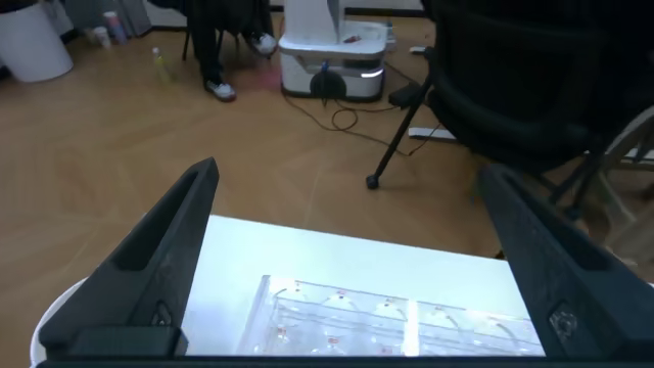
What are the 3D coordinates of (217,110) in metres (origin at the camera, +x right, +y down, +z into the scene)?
(-0.576, -0.398, 1.824)

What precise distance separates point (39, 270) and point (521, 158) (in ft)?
5.25

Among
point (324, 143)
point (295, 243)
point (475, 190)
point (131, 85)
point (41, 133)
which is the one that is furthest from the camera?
point (131, 85)

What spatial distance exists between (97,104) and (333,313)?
219.1cm

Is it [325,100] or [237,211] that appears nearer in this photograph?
[237,211]

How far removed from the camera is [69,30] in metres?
2.54

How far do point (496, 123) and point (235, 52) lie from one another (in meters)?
1.96

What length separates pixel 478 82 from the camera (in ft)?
2.84

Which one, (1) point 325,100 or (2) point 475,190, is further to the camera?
(1) point 325,100

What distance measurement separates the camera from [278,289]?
254 millimetres

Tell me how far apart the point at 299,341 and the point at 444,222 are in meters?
1.12

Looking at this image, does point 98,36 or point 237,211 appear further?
point 98,36

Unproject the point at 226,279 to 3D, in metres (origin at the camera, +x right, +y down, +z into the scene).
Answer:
(-0.096, 0.098, 0.333)

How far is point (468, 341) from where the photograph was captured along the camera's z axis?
0.759 feet

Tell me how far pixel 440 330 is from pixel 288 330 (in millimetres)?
110

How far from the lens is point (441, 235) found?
1208mm

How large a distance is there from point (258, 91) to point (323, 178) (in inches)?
32.63

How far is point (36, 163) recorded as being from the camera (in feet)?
5.12

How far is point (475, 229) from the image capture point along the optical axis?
1229 millimetres

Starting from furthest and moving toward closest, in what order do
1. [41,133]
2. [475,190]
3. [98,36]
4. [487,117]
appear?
1. [98,36]
2. [41,133]
3. [475,190]
4. [487,117]

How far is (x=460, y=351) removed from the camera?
0.23 m

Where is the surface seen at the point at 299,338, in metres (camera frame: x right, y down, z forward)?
(-0.016, 0.114, 0.240)

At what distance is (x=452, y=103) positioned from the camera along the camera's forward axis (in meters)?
0.94
